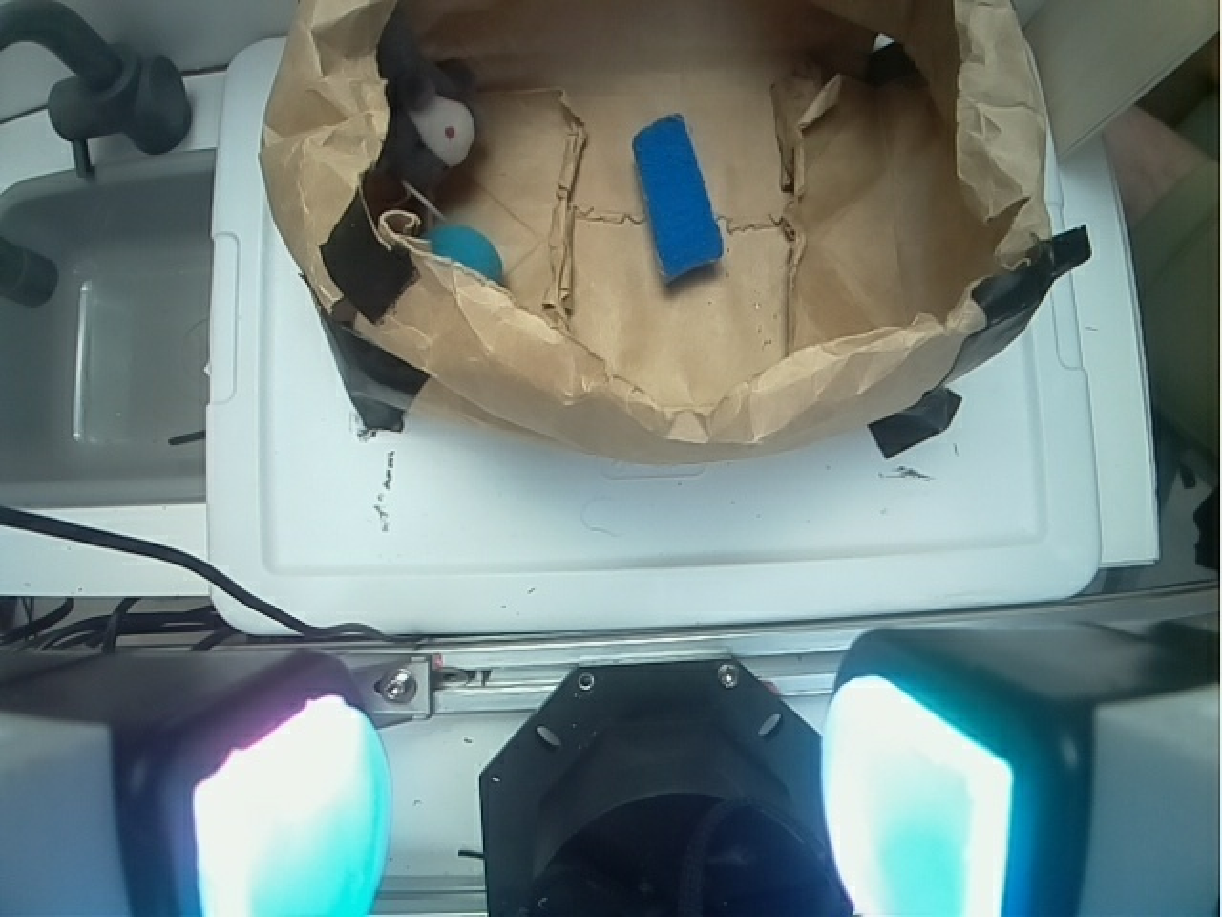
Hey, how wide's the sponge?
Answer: It measures about 2.8 cm.
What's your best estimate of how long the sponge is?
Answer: Maybe 7.3 cm.
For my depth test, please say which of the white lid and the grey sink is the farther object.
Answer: It's the grey sink.
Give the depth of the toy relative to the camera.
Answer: 25.2 cm, roughly.
